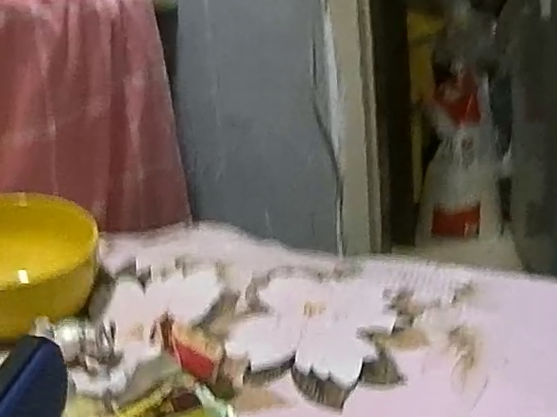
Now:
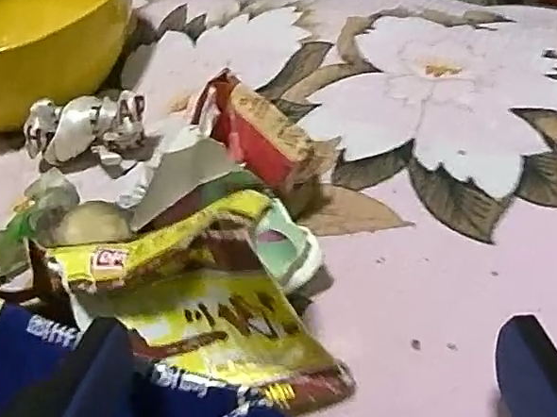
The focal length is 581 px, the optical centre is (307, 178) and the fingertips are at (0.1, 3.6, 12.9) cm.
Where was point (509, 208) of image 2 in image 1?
[353, 391]
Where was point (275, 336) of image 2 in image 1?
out of view
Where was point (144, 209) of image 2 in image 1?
[126, 393]
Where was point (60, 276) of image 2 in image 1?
out of view
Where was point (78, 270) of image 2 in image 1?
out of view
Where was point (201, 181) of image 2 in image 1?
[160, 376]
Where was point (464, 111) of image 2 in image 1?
[327, 334]
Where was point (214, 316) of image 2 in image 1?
out of view
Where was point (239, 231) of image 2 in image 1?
[192, 395]
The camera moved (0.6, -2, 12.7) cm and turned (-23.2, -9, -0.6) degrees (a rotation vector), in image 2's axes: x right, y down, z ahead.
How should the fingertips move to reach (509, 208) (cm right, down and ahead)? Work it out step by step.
Match in image 1: (353, 391)
Lens distortion: too large to triangulate
Depth ≈ 18.3 cm
Right of the camera ≈ 6.7 cm
Down from the camera ≈ 1.0 cm
Offset = (right, down, depth) - fingertips = (6.7, 1.0, 18.3) - (0.1, 3.6, 12.9) = (6.6, -2.6, 5.4) cm
Would the fingertips close on that exact spot? no
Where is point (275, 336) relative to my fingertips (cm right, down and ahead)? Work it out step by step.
Match in image 1: out of view, so can't triangulate
Depth ≈ 14.2 cm
Right of the camera = (x - centre x) * depth / focal length = (275 - 307) * 14.2 / 581 = -0.8 cm
Down from the camera = (y - centre y) * depth / focal length = (336 - 178) * 14.2 / 581 = 3.9 cm
Offset = (right, down, depth) - fingertips = (-0.8, 3.9, 14.2) - (0.1, 3.6, 12.9) = (-0.9, 0.3, 1.3) cm
Would the fingertips close on that exact spot? maybe
